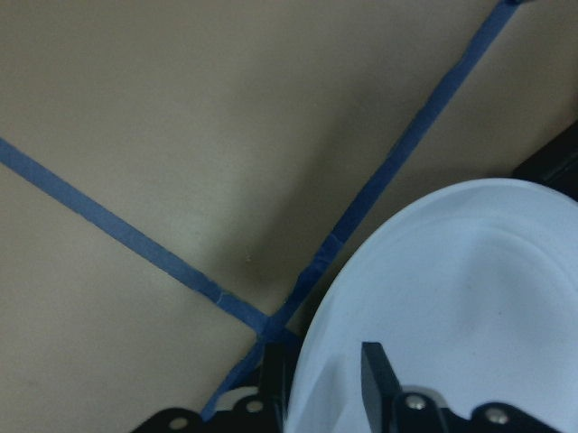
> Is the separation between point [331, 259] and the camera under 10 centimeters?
no
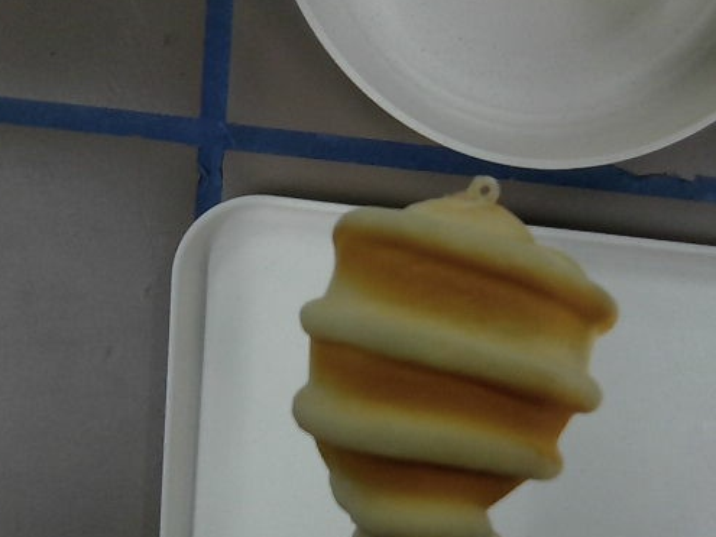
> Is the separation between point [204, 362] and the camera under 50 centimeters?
yes
